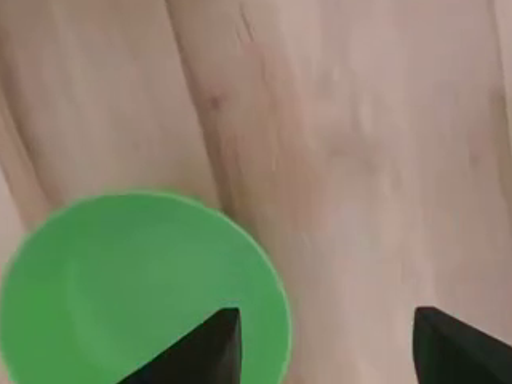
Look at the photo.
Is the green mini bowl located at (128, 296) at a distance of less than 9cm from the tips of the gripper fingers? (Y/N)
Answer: N
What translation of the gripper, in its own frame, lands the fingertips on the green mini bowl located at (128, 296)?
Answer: left: 8.6cm, down: 5.3cm, forward: 13.0cm
